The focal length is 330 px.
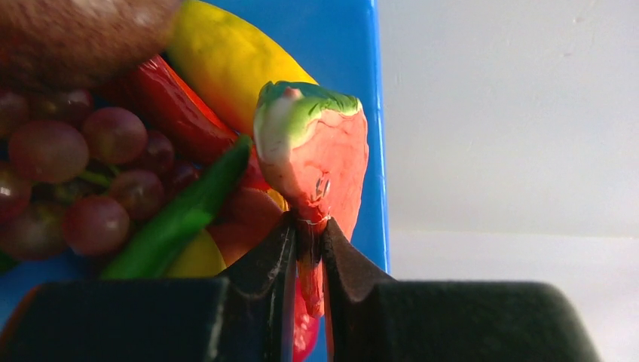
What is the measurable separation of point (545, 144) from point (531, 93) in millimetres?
125

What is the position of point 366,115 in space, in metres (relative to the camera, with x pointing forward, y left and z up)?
(0.232, -0.038, 0.049)

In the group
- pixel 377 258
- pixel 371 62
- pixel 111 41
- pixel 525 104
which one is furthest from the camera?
pixel 525 104

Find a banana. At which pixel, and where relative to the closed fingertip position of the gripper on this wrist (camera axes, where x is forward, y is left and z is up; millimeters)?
(226,60), offset (30, 46, 87)

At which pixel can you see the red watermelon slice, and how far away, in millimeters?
(316, 151), 103 millimeters

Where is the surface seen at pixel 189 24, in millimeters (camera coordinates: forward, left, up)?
(178, 69, 88)

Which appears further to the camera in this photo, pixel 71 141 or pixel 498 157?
pixel 498 157

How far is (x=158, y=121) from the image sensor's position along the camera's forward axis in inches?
5.08

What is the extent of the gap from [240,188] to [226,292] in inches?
4.34

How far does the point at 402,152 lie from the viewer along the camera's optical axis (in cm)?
45.7

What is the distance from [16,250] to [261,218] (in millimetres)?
83

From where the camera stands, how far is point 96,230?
100 millimetres

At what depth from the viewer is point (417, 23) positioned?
0.848ft

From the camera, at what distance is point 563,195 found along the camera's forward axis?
56.0 cm

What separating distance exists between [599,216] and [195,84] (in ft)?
2.571

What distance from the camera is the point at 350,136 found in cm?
12.0

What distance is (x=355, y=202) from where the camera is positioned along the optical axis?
0.485ft

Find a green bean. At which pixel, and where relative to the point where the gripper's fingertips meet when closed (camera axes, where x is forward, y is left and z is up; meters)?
(181, 215), offset (-0.030, 0.047, 0.007)

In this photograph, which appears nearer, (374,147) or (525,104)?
(374,147)

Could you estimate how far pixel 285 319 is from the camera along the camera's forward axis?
9.7 cm
